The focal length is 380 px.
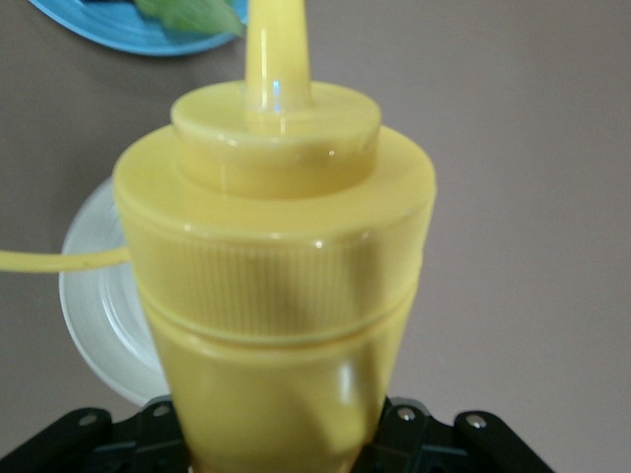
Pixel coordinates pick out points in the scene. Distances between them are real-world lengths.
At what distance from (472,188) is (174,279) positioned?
0.919 feet

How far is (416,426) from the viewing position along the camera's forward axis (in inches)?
4.23

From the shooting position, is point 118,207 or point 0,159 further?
point 0,159

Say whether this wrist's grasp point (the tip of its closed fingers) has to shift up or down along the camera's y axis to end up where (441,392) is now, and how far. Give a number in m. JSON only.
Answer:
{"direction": "down", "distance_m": 0.082}

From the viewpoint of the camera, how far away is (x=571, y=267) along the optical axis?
347 mm

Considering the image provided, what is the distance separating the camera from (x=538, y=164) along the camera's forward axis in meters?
0.321

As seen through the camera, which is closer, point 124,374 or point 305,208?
point 305,208

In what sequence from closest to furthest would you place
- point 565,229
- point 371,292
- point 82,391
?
point 371,292 < point 82,391 < point 565,229

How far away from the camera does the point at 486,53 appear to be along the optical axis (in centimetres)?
29.6

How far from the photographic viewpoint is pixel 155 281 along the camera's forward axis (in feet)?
0.319

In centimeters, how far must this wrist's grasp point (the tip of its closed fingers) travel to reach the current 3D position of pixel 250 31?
15.9

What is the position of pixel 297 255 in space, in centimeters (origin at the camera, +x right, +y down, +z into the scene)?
(-0.5, 0.4, 9.3)

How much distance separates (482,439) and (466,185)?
0.248 metres

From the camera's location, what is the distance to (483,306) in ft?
1.110

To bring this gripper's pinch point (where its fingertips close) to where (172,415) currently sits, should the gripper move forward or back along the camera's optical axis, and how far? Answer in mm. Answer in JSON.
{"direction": "back", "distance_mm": 51}

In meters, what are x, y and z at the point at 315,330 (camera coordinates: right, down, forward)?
(0.000, 0.022, 0.092)

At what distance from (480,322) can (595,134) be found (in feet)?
0.626

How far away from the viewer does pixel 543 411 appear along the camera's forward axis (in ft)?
1.221

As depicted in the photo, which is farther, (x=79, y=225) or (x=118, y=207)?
(x=79, y=225)

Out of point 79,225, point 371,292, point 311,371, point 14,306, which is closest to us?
point 311,371

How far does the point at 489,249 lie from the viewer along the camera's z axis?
1.078ft

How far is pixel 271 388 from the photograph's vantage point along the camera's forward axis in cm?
8.6

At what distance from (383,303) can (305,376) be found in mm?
151

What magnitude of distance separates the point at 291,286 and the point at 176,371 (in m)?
0.038

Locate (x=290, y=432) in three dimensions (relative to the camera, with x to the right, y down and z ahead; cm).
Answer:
(-0.6, 4.5, 8.9)

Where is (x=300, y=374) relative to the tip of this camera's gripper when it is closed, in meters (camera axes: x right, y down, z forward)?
(0.007, -0.029, -0.077)

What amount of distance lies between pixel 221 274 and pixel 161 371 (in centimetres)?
24.2
